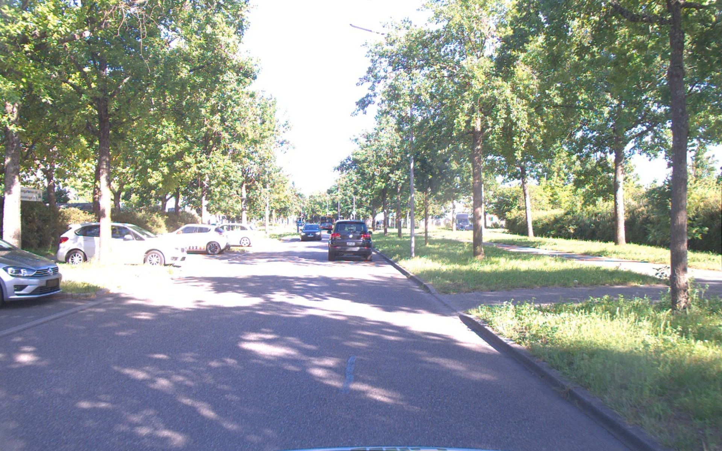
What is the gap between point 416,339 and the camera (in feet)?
26.6

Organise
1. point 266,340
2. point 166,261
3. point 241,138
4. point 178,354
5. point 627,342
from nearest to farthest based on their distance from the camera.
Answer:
point 627,342 → point 178,354 → point 266,340 → point 166,261 → point 241,138

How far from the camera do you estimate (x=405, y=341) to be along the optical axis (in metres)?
7.94

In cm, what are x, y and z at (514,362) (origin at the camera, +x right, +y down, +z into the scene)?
(166, 151, 682)

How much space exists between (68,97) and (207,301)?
13419mm

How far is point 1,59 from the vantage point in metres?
9.86

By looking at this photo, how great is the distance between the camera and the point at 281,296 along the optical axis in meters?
12.4

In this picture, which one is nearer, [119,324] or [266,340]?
[266,340]

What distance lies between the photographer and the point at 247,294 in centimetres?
1294

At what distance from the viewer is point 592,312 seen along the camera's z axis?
8226 millimetres

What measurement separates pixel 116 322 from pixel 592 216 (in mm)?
37217

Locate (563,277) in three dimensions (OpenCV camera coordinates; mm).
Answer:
(4450, 1208, 13733)

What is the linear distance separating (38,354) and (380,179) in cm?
4689

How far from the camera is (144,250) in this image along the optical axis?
21140 mm

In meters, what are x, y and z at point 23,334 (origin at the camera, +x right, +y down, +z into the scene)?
(-5.05, 1.58, 8.94)

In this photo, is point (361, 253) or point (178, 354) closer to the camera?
point (178, 354)

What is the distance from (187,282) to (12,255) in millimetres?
5028

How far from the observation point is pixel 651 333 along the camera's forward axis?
6.53 metres

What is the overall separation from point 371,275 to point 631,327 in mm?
10927

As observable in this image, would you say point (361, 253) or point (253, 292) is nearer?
point (253, 292)

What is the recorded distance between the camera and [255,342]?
774 centimetres

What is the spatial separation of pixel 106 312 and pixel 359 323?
4.75 metres

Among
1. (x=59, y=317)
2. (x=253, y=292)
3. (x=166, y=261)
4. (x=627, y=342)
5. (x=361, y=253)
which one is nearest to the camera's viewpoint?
(x=627, y=342)
